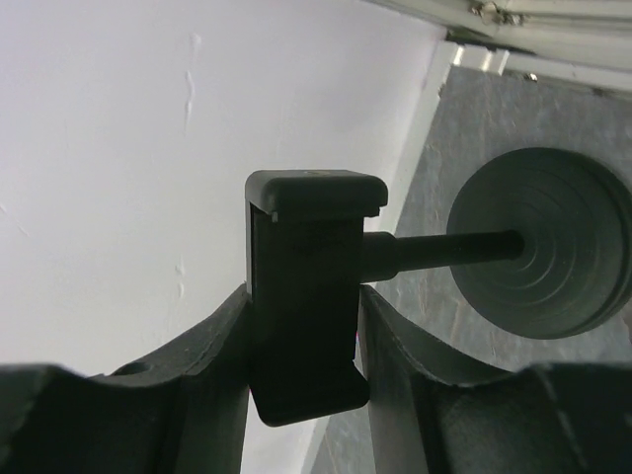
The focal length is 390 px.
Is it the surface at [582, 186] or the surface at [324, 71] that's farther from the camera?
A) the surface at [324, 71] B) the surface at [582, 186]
A) the surface at [324, 71]
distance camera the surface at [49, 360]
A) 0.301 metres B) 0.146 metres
A) 0.301 metres
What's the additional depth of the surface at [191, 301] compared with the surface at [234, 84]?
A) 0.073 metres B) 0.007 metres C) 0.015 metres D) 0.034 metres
A) 0.073 metres
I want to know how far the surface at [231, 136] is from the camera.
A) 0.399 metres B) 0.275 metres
B) 0.275 metres
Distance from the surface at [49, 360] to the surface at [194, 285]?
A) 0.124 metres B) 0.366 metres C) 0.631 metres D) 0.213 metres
A) 0.124 metres
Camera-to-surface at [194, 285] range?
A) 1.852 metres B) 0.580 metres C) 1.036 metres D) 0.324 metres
D) 0.324 metres
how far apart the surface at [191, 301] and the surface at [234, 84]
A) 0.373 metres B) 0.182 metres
B) 0.182 metres
